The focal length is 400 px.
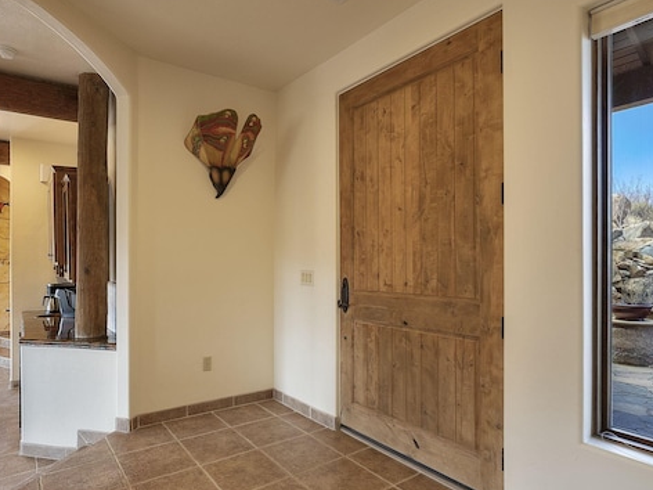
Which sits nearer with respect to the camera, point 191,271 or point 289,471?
point 289,471

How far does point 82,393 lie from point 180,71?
259 centimetres

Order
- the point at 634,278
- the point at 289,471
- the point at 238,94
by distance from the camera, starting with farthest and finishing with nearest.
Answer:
the point at 238,94 > the point at 289,471 > the point at 634,278

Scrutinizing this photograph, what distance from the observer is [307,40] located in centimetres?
279

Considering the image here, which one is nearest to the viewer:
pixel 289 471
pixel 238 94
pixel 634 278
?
pixel 634 278

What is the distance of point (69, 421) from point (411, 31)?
3599 mm

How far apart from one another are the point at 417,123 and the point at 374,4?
2.43ft

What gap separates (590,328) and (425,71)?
1.59 meters

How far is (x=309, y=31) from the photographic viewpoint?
268cm

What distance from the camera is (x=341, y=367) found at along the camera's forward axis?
292 cm

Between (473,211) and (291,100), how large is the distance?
1.98 metres

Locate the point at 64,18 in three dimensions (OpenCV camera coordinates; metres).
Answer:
(-1.50, -1.29, 2.20)

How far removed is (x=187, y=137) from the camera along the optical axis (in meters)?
3.08

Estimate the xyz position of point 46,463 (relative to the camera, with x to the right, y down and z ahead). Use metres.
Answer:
(-2.16, 1.68, 2.84)

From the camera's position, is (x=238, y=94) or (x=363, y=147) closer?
(x=363, y=147)

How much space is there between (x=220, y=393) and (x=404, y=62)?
2803 millimetres

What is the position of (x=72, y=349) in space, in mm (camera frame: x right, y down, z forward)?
(-1935, 795, 2853)

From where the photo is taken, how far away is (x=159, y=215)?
297 centimetres

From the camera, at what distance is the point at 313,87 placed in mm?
3204

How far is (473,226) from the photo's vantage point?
214 cm

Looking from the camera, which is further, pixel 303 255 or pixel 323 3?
pixel 303 255

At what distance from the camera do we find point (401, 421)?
2.47 meters

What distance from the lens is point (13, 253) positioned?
15.4 feet
